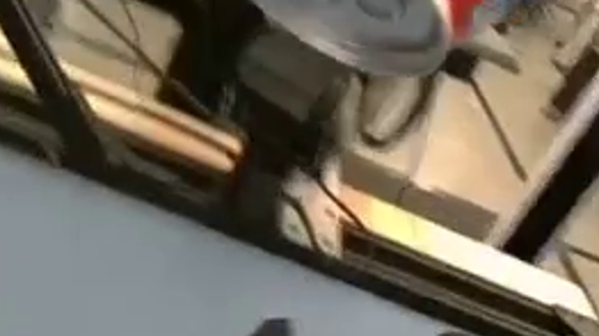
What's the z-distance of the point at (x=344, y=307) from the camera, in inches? 23.4 inches.
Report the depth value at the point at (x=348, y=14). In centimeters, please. 13.6 centimeters.
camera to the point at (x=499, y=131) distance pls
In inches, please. 146.9 inches.
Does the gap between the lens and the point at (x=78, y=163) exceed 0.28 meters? Yes.
